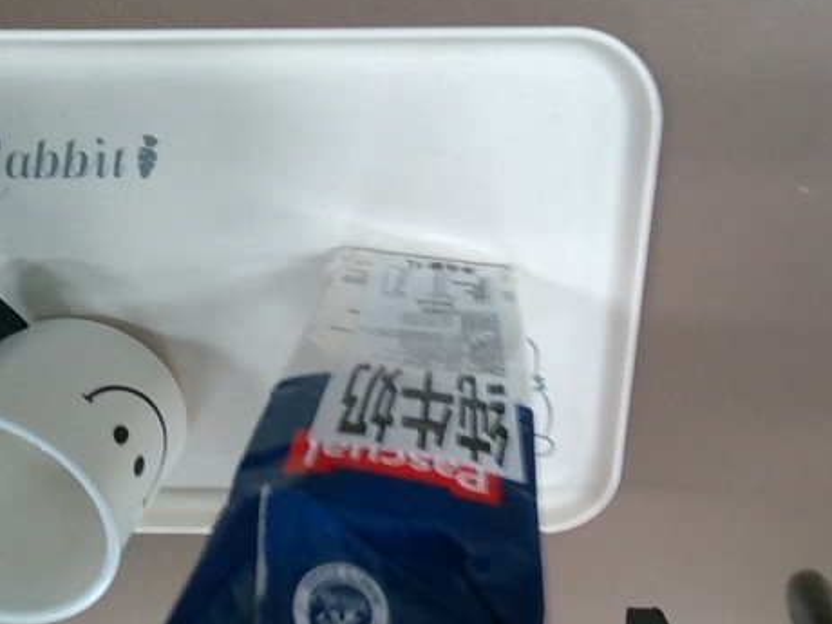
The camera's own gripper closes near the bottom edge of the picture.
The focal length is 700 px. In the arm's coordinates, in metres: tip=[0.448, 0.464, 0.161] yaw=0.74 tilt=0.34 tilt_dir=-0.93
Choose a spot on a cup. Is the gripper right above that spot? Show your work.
Cup: pixel (24, 463)
Spot straight below the gripper: (448, 341)
Offset right in the picture: about -0.175 m
Offset up in the picture: about -0.035 m
Picture right, in the arm's axes = (cos(yaw), sin(yaw)) = (cos(0.74), sin(0.74)) = (0.738, 0.674)
Picture up, in the arm's axes = (-sin(yaw), cos(yaw)) = (-0.674, 0.738)
Move = offset right * picture right + offset up * picture up = -0.175 * (0.738, 0.674) + (-0.035) * (-0.674, 0.738) = (-0.106, -0.144) m
Goal = tip + move = (0.448, 0.464) + (-0.106, -0.144) = (0.342, 0.320) m
Distance to move = sqrt((-0.106)^2 + (-0.144)^2) = 0.179 m
Lined up (within 0.02 m)? 0.179 >= 0.02, so no
